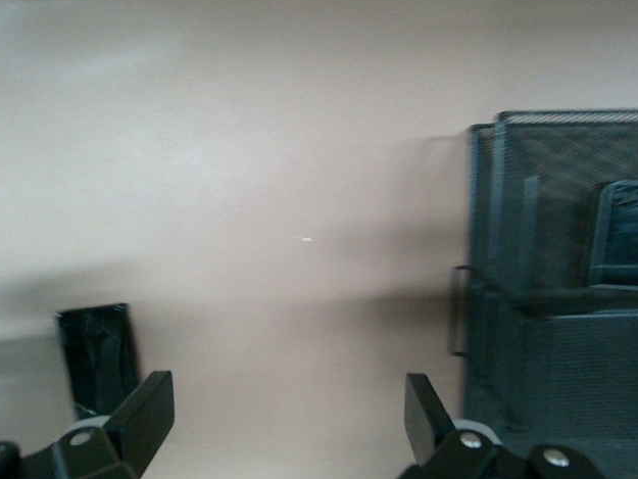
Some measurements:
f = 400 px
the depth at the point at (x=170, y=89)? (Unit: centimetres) Looks like 37.8 cm.
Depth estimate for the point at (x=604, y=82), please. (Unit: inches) About 14.4 in from the camera.
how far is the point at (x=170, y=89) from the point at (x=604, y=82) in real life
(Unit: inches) Around 16.2 in, point to point.
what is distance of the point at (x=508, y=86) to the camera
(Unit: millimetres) Close to 369 mm.
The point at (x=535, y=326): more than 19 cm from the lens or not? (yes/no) Yes
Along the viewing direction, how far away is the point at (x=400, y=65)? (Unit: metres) It's about 0.370 m away.
